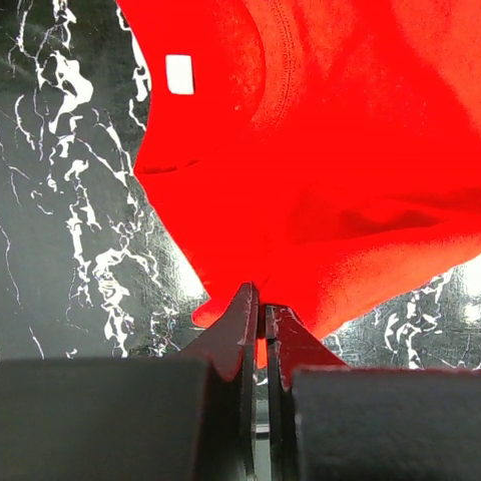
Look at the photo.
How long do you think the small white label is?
Somewhere around 27 millimeters.
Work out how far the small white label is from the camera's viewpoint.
282 millimeters from the camera.
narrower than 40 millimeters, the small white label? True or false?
True.
